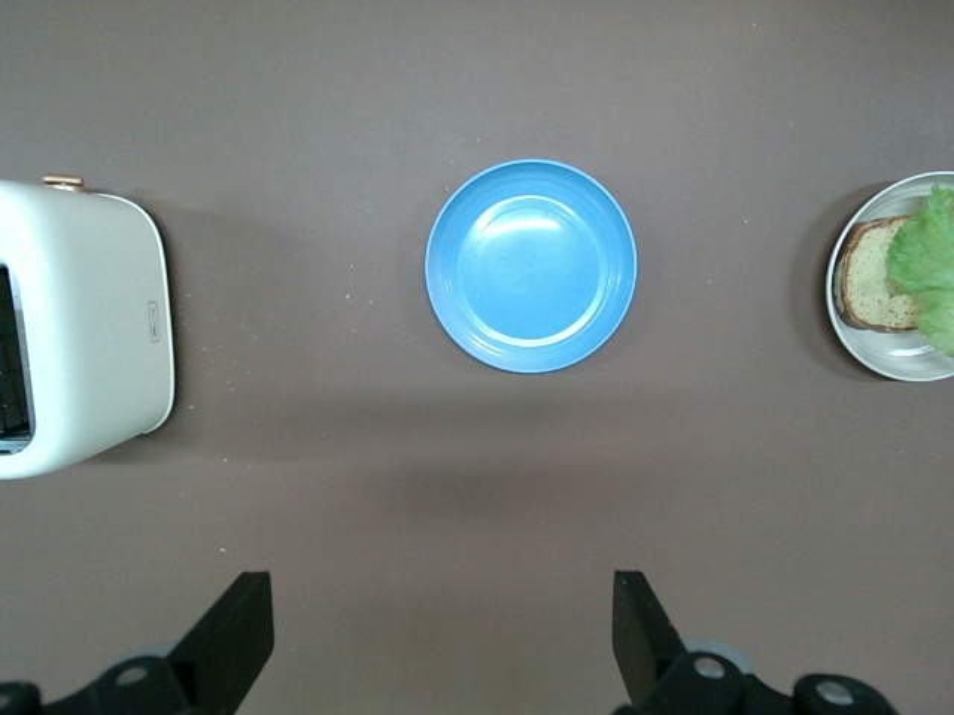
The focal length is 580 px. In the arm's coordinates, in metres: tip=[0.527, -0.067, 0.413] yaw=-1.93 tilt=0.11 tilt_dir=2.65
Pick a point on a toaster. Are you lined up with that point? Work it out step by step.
Toaster: at (82, 350)
Spot straight below the gripper: (476, 347)
Offset right in the picture: about -0.298 m
Offset up in the picture: about 0.025 m
Picture right, in the arm's axes = (cos(yaw), sin(yaw)) = (cos(-1.93), sin(-1.93)) = (-0.352, -0.936)
Picture up, in the arm's axes = (-sin(yaw), cos(yaw)) = (0.936, -0.352)
Move = offset right * picture right + offset up * picture up = -0.298 * (-0.352, -0.936) + 0.025 * (0.936, -0.352) = (0.128, 0.270) m
Goal = tip + move = (0.527, -0.067) + (0.128, 0.270) = (0.655, 0.203) m
Length of the move = sqrt(0.128^2 + 0.270^2) = 0.299 m
Lined up (within 0.02 m)? 0.299 >= 0.02, so no
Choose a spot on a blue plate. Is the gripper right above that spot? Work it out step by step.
Blue plate: at (529, 265)
Spot straight below the gripper: (476, 347)
Offset right in the picture: about 0.053 m
Offset up in the picture: about 0.077 m
Picture right, in the arm's axes = (cos(yaw), sin(yaw)) = (cos(-1.93), sin(-1.93)) = (-0.352, -0.936)
Picture up, in the arm's axes = (-sin(yaw), cos(yaw)) = (0.936, -0.352)
Move = offset right * picture right + offset up * picture up = 0.053 * (-0.352, -0.936) + 0.077 * (0.936, -0.352) = (0.053, -0.077) m
Goal = tip + move = (0.527, -0.067) + (0.053, -0.077) = (0.580, -0.144) m
Length of the move = sqrt(0.053^2 + (-0.077)^2) = 0.093 m
Lined up (within 0.02 m)? 0.093 >= 0.02, so no
